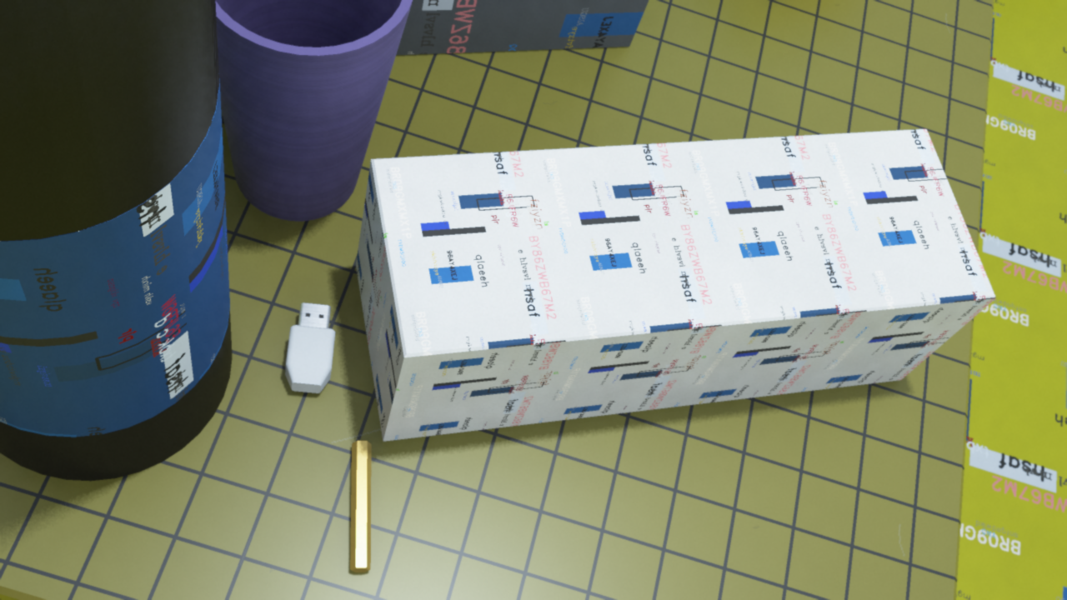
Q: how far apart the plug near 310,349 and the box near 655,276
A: 4.8 inches
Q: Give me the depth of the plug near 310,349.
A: 16.2 inches
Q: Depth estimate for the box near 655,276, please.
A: 15.0 inches
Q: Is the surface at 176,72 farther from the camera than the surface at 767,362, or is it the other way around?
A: the surface at 767,362
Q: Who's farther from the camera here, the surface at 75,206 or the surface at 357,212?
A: the surface at 357,212
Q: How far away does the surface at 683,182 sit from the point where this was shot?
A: 15.8 inches
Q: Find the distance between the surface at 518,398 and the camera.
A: 15.8 inches
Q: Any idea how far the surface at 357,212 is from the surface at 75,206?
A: 8.2 inches
